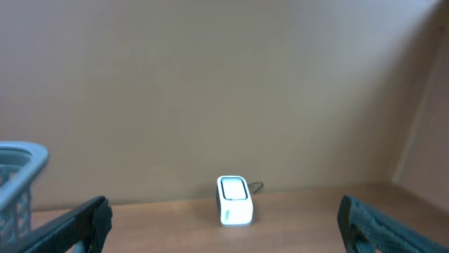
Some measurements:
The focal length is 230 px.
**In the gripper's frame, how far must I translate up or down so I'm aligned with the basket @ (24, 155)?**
Down: 4.0 inches.

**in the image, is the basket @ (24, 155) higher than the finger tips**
Yes.

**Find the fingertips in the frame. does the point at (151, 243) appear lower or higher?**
Lower.

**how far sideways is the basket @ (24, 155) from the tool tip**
Left: 11.0 inches.

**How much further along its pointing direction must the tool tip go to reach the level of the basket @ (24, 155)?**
7.6 inches.

